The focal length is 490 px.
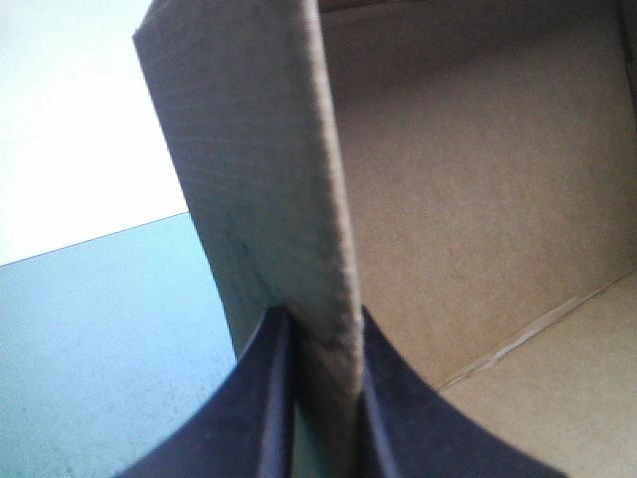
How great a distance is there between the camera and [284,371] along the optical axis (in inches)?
3.46

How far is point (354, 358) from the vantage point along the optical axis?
0.298 feet

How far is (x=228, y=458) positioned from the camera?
0.062 m

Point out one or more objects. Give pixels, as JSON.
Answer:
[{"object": "box", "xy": [477, 198]}]

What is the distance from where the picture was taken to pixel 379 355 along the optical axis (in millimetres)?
91

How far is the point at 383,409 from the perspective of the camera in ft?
0.244

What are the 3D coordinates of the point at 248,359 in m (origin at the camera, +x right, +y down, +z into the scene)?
(-0.012, 0.027, 0.091)

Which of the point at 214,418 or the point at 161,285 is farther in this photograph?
the point at 161,285

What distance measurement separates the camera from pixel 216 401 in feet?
0.256

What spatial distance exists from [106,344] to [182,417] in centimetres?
10.9

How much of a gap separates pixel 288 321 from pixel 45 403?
15.97 inches

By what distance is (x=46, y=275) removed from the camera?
531 millimetres

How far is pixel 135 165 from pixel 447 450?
0.695m

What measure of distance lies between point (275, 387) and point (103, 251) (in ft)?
1.779

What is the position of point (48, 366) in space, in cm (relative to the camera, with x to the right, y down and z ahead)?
(-23.9, 13.7, 44.7)

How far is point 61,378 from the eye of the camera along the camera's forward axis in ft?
1.440

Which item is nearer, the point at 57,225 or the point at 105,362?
the point at 105,362

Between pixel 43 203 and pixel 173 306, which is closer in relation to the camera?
pixel 173 306
